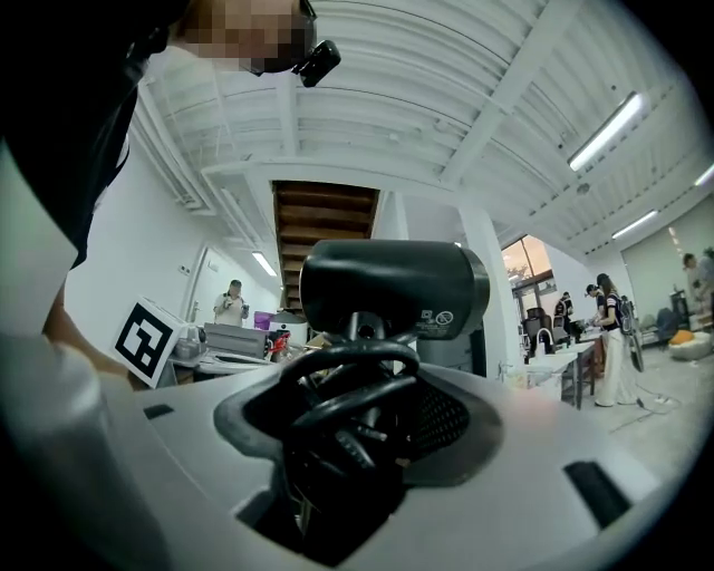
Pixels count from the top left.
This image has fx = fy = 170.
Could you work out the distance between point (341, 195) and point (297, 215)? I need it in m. 0.61
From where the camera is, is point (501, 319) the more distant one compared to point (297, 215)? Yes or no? no
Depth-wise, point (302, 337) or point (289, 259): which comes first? point (302, 337)
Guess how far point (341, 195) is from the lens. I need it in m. 1.83
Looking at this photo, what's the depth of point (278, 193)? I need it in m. 1.73
